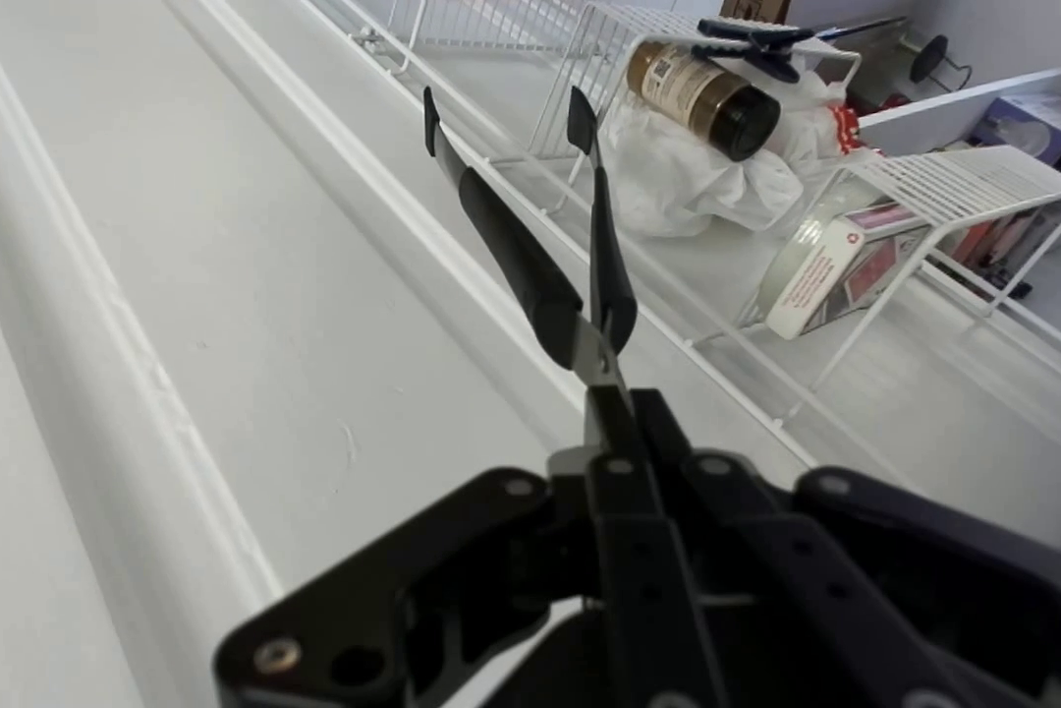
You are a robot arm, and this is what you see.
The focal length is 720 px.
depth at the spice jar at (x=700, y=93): 47 centimetres
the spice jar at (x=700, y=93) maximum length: 11 centimetres
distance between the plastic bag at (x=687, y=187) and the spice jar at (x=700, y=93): 6 centimetres
